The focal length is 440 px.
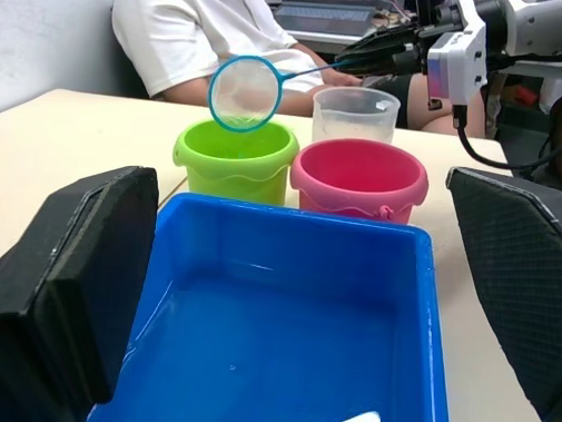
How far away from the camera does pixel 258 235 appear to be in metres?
0.324

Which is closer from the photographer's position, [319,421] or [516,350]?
[516,350]

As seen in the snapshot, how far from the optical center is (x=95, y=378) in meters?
0.067

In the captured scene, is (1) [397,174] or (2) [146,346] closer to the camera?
(2) [146,346]

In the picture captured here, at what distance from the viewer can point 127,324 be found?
0.077 m

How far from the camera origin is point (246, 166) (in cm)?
35.6

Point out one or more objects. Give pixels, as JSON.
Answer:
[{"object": "clear cup", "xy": [356, 111]}]

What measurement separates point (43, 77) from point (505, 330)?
2.808 ft

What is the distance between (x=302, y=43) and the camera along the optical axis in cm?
123.7

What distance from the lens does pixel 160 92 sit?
82.9 cm

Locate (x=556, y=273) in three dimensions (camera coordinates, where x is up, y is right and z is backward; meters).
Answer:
(-0.009, 0.041, -0.065)

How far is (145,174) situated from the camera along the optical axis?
8.9 cm

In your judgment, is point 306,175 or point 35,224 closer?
point 35,224

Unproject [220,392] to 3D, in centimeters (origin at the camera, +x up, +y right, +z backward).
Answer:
(-10.8, -3.6, -26.1)

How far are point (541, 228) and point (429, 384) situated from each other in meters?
0.160

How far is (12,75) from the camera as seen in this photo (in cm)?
69.5

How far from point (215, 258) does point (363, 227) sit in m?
0.117

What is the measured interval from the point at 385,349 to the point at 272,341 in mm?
76
